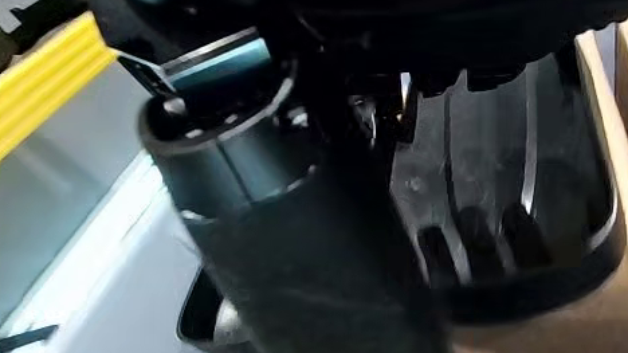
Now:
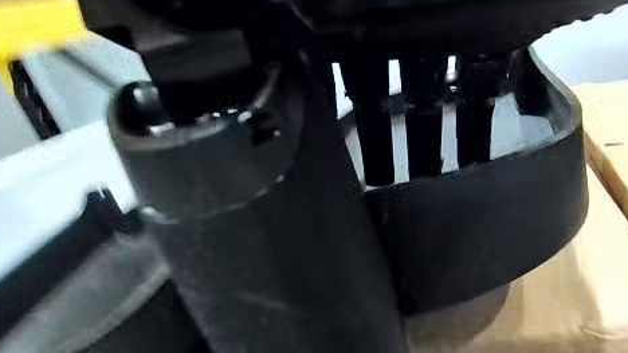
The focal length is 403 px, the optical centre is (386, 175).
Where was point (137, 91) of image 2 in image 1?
on the gripper
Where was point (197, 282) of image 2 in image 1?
on the gripper
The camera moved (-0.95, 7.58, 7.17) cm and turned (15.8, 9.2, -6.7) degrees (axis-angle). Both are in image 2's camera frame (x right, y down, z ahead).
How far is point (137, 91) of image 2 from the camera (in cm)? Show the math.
Match in image 1: it moves with the camera, so can't triangulate
Depth by eye ≈ 5.9 cm
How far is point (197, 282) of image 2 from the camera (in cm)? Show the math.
Match in image 1: it moves with the camera, so can't triangulate
Depth by eye ≈ 5.9 cm
